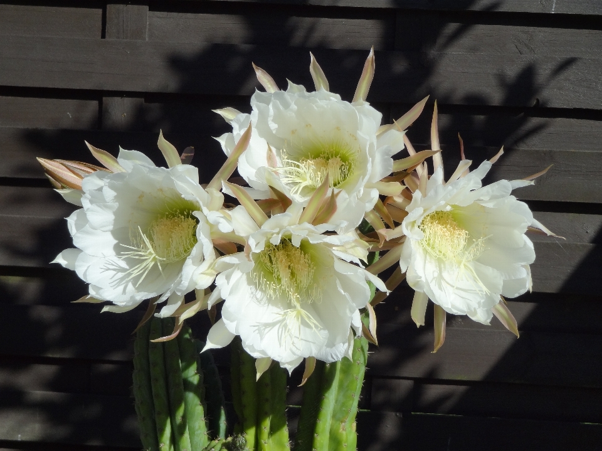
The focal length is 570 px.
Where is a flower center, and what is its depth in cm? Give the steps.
Pixel: (318, 167)
Edge pixels: (280, 176), (356, 157)
Size in the image = sqrt((356 - 280)**2 + (176 - 157)**2) = 78 px
Actual size ~ 8.8 cm
Distance = focal length * actual size / size in the image = 570 * 8.8 / 78 = 64.3 cm
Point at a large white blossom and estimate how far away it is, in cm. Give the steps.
Pixel: (315, 148)
Edge pixels: (229, 121), (390, 170)
Size in the image = sqrt((390 - 229)**2 + (170 - 121)**2) = 168 px
Actual size ~ 17.9 cm
Distance = focal length * actual size / size in the image = 570 * 17.9 / 168 = 60.7 cm
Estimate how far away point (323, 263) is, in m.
0.614
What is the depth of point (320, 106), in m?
0.595
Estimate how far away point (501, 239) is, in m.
0.622
